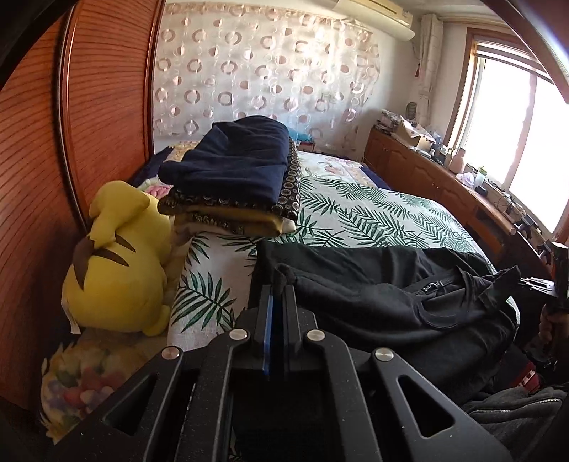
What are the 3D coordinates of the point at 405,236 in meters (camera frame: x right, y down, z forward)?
(0.241, -0.005, 0.371)

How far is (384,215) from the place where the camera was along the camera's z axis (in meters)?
0.417

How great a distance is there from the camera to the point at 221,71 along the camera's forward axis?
146.0 cm

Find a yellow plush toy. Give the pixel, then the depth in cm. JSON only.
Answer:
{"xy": [114, 256], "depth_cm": 31.9}

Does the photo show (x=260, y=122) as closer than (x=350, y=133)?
Yes

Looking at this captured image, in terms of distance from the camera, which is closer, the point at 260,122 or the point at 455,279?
the point at 455,279

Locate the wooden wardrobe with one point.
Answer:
(43,142)

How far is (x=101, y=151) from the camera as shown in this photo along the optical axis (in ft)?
1.826

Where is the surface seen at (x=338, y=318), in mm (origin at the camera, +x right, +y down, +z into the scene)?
(51, 68, 175)

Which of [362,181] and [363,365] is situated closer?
[363,365]

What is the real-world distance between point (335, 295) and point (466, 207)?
1.503m

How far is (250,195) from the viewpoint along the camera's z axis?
0.876 feet

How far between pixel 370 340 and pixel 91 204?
0.585m

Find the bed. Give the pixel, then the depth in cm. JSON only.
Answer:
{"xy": [373, 213], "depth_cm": 41.3}

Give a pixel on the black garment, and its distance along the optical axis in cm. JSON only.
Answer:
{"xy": [373, 284], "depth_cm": 23.5}

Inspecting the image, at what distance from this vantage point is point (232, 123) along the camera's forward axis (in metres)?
0.395

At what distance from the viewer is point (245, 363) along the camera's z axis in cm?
6.4

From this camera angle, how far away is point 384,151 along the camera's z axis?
1878mm

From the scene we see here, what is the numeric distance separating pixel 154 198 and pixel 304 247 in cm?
41.7

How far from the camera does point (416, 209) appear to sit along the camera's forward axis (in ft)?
1.579

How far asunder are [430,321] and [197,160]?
0.383m
